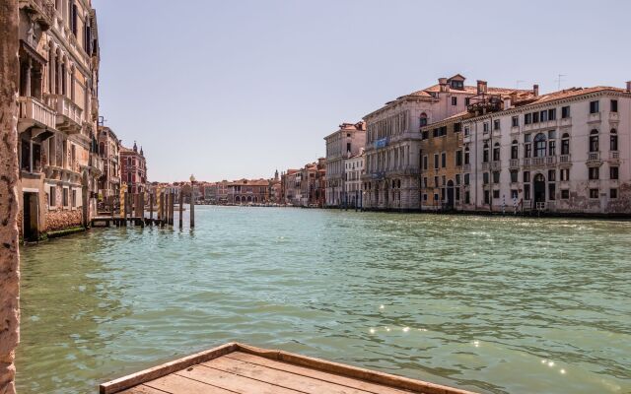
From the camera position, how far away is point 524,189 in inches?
1794

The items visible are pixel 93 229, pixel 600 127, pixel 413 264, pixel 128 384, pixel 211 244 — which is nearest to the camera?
pixel 128 384

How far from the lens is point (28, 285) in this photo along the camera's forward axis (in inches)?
400

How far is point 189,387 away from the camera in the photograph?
3.79 m

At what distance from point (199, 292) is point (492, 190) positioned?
43.5 m

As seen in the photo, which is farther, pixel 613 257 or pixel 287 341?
pixel 613 257

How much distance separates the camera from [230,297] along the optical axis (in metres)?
9.17

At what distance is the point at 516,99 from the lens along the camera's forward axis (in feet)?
160

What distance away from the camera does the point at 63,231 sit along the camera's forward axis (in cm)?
1997

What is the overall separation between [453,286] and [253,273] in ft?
14.4

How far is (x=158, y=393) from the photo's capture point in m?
3.71

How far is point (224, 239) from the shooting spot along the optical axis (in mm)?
23297

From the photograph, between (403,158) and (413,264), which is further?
(403,158)

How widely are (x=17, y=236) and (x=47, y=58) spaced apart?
17.6m

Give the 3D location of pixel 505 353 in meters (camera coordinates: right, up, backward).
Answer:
(2.04, -1.68, -5.99)

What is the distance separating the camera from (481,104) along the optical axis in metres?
51.5

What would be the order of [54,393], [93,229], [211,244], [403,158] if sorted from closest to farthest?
[54,393]
[211,244]
[93,229]
[403,158]

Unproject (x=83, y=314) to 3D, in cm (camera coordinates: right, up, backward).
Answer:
(-322, -164, -772)

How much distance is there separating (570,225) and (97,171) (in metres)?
26.3

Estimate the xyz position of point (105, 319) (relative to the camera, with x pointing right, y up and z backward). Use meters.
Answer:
(-2.83, -1.65, -7.46)

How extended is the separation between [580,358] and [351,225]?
99.1 feet

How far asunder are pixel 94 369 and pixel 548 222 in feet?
114

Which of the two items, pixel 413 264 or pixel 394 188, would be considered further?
pixel 394 188
